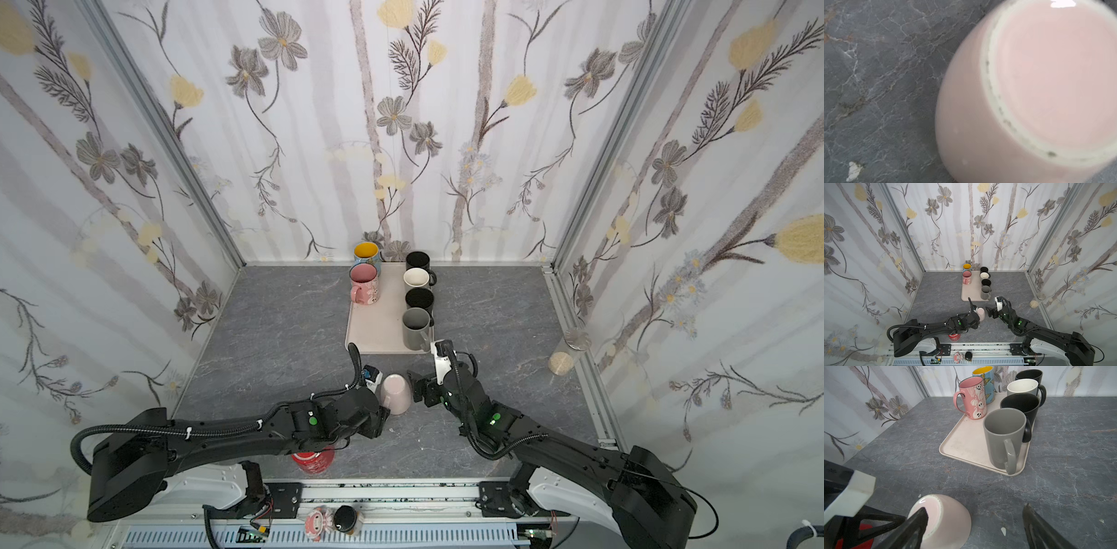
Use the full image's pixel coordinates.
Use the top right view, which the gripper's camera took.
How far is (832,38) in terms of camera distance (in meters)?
0.173

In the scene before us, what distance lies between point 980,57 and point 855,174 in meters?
0.122

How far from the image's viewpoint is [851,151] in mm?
152

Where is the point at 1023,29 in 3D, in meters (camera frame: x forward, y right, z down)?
(0.070, 0.015, -0.016)

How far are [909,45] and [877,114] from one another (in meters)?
0.050

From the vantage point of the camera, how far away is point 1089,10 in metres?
0.074

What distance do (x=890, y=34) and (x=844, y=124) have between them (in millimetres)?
65

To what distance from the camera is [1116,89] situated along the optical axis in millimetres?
68

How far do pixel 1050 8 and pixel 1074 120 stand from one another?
0.032 meters

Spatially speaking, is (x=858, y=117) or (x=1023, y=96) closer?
(x=1023, y=96)

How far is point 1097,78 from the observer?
2.69 inches

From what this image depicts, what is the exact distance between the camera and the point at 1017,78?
0.066 metres

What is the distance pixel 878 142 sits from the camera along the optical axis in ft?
0.511

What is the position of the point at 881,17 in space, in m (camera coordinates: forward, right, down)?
(0.182, -0.062, -0.048)

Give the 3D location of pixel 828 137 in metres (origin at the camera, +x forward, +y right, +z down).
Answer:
(0.153, -0.088, 0.027)

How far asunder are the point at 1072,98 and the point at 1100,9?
0.030 m

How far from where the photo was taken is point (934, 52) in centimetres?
17.9

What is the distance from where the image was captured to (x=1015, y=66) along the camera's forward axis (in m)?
0.067

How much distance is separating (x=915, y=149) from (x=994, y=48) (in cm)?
10.9
